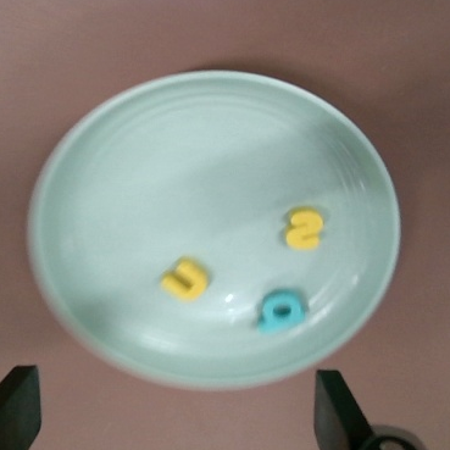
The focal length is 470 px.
* **fingers to the green plate located at (192, 168) forward along the tool axis:** 103 mm.
* **tool-frame planar fingertip move to the green plate located at (192, 168):** 0 mm to the right / 70 mm up.
